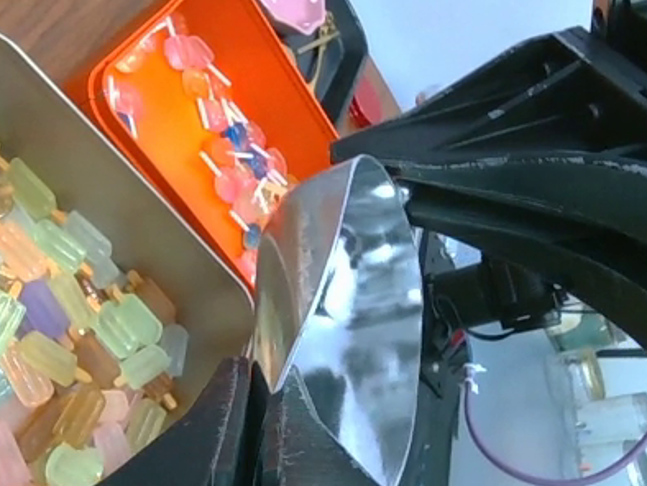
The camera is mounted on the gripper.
The camera depth at pixel [460, 225] is 20 centimetres.
Of the two, pixel [232, 352] and pixel [619, 61], the farther is pixel [232, 352].
Between pixel [549, 130] and pixel [127, 229], the one that comes first in depth is pixel [549, 130].
